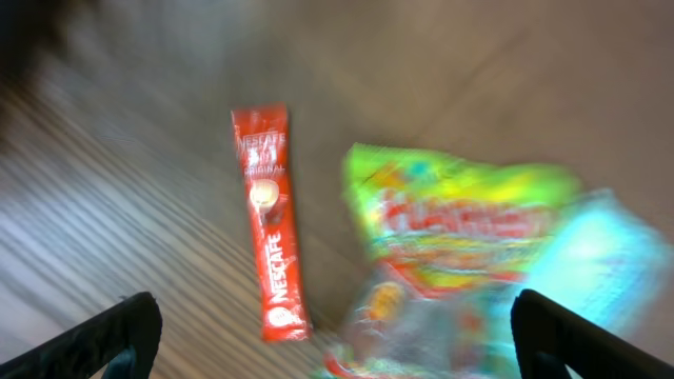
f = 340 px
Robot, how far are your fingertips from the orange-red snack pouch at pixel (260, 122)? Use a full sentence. From the end effector fingertips to the orange-red snack pouch at pixel (260, 122) it is 5.9 inches.
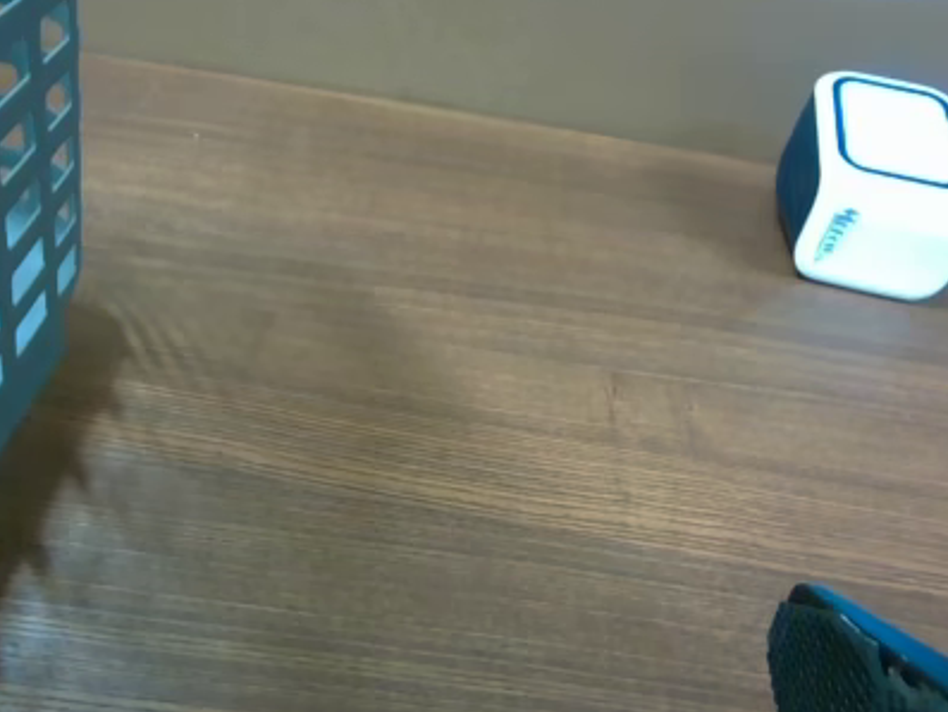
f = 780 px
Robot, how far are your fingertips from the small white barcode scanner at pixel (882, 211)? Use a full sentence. From the end effector fingertips to the small white barcode scanner at pixel (882, 211) it is 17.6 inches.
